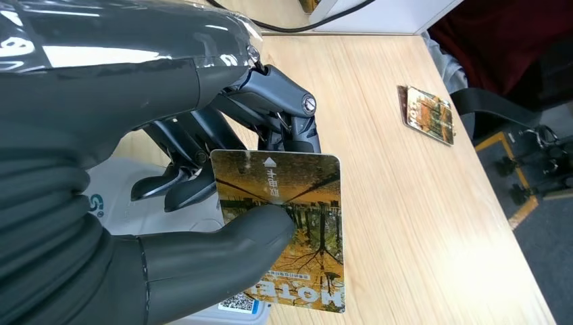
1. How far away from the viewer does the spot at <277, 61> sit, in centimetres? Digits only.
26.3
